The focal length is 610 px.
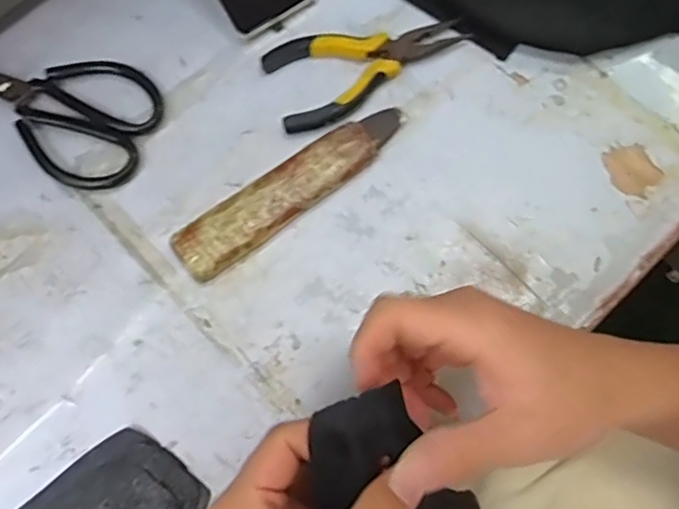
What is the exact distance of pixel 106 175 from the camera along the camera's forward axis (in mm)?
449

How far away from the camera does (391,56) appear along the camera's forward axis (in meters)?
0.465

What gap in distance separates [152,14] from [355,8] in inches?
6.33

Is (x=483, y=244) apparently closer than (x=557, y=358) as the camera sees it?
No

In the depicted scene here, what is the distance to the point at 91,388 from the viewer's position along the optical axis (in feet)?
1.359

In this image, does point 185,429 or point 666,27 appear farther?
point 666,27

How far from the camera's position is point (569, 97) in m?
0.469

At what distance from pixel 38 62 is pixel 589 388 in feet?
1.455

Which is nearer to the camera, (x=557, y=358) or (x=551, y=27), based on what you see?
(x=557, y=358)

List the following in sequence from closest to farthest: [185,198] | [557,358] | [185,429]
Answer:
[557,358], [185,429], [185,198]

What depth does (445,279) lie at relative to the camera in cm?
43.3

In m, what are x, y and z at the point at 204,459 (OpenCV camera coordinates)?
(-0.089, 0.135, 0.403)

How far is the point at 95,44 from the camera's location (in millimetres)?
476

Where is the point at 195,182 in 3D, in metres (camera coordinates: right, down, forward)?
(-0.106, -0.053, 0.451)

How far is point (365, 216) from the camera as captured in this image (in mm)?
445

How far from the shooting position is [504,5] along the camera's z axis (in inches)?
18.36

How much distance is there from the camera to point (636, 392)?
31.5 centimetres

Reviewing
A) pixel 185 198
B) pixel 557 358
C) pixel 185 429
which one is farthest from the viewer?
pixel 185 198

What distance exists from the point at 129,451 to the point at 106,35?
1.030 feet

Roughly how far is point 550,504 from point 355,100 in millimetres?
362

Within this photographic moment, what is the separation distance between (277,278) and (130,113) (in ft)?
0.550

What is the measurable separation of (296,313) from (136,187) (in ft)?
0.497

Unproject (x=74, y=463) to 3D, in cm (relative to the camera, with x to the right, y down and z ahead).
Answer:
(-17.4, 13.7, 40.1)
